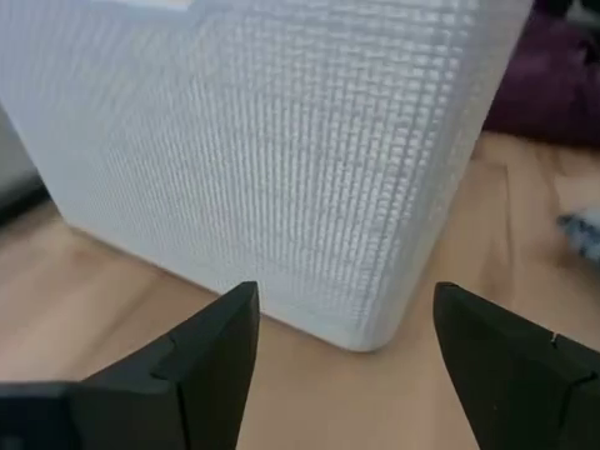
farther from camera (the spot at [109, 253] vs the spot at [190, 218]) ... the spot at [109, 253]
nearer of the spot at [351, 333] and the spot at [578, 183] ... the spot at [351, 333]
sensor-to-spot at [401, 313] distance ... 20.0 centimeters
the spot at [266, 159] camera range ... 16.3 centimeters
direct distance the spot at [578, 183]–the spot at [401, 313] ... 25.3 centimeters
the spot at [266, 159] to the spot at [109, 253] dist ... 14.8 centimeters
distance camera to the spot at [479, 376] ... 8.1 centimeters
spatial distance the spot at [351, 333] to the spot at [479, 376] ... 11.7 centimeters
